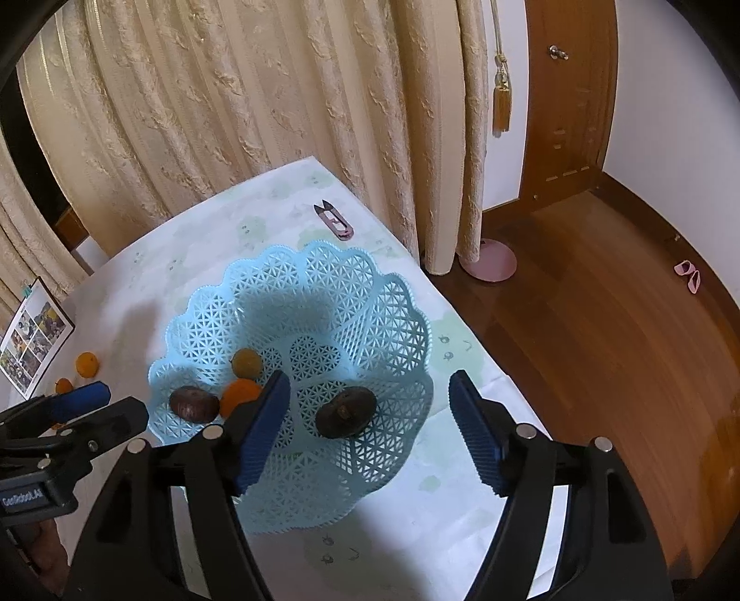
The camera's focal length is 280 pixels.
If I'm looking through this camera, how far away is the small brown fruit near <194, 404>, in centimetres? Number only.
16.5

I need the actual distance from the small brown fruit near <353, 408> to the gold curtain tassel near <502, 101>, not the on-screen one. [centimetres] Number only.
112.9

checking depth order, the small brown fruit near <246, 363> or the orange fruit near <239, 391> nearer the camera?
orange fruit

